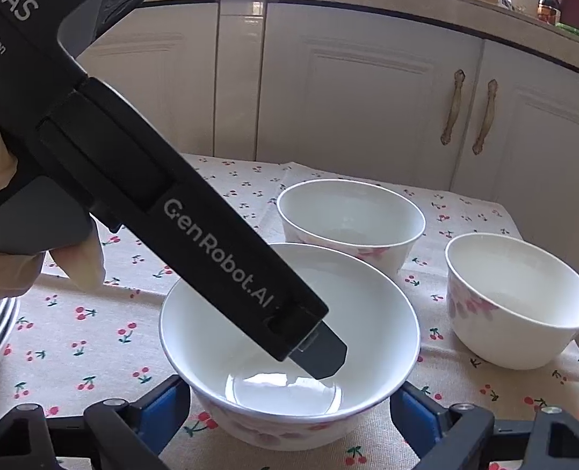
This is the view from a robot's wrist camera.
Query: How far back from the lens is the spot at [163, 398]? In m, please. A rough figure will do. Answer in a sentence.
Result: The distance between the lens and the spot at [163, 398] is 0.11 metres.
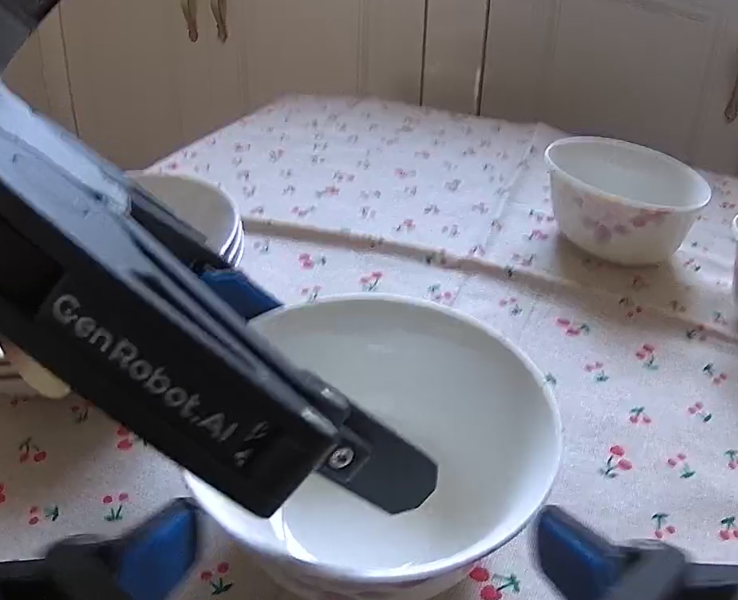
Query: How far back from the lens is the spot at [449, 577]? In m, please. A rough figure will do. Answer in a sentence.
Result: The distance between the lens and the spot at [449, 577] is 0.12 metres.
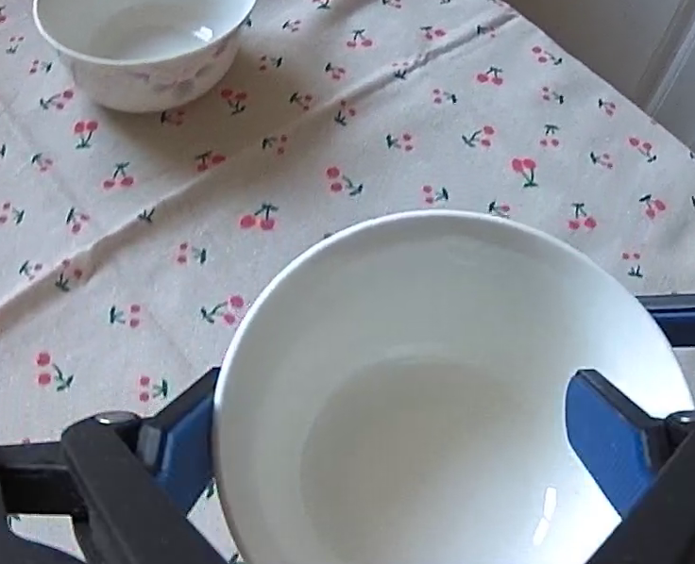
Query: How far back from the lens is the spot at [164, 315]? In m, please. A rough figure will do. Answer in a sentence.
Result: The distance between the lens and the spot at [164, 315] is 0.27 metres.
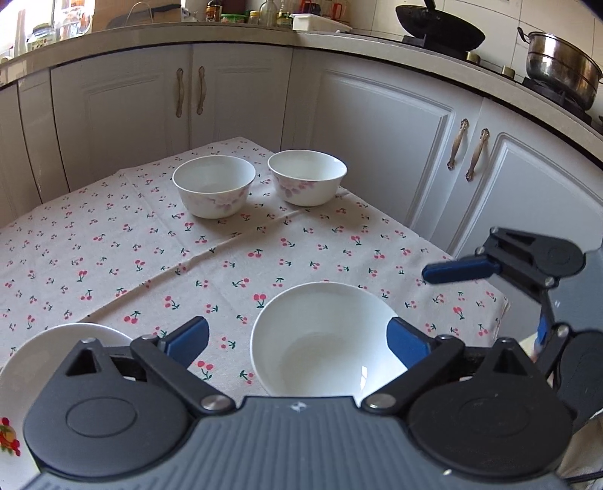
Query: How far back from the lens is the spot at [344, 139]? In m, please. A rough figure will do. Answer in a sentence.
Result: The distance between the lens and the spot at [344, 139] is 0.83 metres.
